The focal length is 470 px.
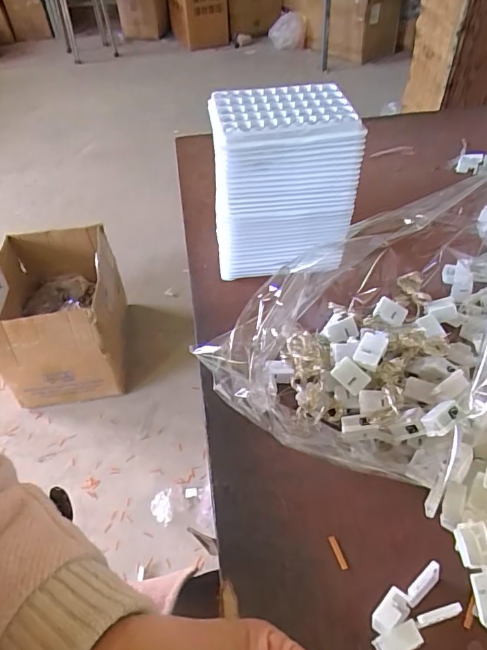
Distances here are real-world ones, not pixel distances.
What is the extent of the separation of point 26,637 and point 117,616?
0.045 m

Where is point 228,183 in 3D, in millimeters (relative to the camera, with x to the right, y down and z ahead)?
(-13, -128, 426)

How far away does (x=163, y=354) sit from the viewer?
146.4 cm

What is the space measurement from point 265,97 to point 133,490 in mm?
928

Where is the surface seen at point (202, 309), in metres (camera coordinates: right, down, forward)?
(-0.044, -0.016, 0.503)

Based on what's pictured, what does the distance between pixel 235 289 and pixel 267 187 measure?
0.384 ft

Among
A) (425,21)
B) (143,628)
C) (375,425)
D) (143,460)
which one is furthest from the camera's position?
(425,21)

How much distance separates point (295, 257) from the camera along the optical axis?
1.623 ft

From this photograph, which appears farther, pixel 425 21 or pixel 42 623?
pixel 425 21

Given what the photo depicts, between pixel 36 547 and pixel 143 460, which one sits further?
pixel 143 460

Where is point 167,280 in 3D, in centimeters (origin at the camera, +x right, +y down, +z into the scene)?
(-26.4, -15.7, 164.1)

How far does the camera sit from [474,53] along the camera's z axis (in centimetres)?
118.3

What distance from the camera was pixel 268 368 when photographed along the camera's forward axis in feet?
1.324

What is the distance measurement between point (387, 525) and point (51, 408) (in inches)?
43.60

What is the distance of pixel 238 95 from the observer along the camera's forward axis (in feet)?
1.417

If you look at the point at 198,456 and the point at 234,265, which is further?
the point at 198,456

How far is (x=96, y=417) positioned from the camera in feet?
4.029

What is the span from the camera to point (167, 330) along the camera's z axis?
59.31 inches

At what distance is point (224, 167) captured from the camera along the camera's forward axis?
0.411m

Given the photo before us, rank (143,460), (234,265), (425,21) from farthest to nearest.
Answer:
(425,21) → (143,460) → (234,265)

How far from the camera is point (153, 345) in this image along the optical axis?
4.834 feet

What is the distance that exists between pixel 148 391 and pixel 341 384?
965 mm

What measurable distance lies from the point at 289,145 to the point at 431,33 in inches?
46.84
